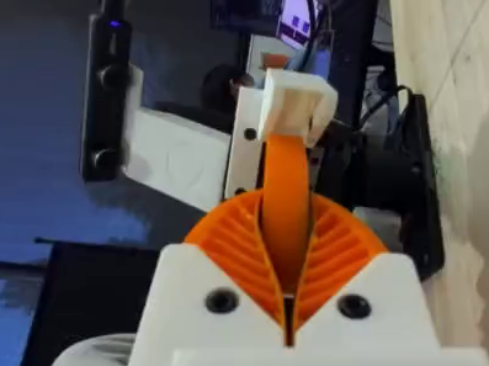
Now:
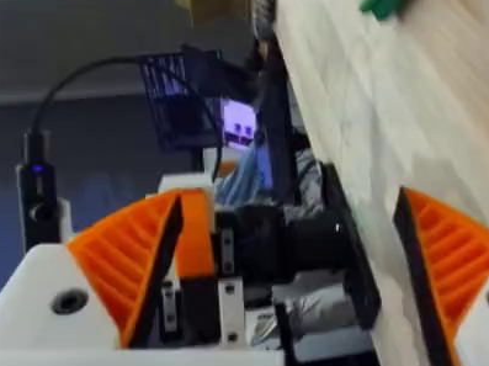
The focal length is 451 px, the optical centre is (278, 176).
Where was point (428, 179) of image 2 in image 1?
out of view
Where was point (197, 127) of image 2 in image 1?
[254, 10]
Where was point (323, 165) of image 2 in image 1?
[412, 96]
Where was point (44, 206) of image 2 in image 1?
[114, 69]
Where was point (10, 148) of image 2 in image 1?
out of view
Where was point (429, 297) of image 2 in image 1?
on the gripper
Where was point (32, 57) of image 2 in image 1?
out of view
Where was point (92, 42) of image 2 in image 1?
out of view
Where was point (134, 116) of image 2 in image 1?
out of view
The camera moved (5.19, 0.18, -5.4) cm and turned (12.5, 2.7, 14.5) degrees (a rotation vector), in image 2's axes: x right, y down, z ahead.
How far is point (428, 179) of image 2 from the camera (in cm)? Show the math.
In image 1: out of view, so can't triangulate
Depth by eye ≈ 30.9 cm
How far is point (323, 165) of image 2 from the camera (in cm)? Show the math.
In image 1: (412, 96)
Lens distortion: small
Corrected for the turn = (412, 96) rotated by (-12.5, -2.7, -14.5) degrees = (375, 167)
Shift in x = 375 − 323 = 52 px
Pixels from centre = 375 − 278 = 97 px
Depth = (focal length × move right − pixels from centre × move ahead) ÷ shift = (451 × 5.19 − 97 × (-5.4)) ÷ 52 = (2340.69 − (-523.8)) ÷ 52 = 2864.49 ÷ 52 = 55.1 cm
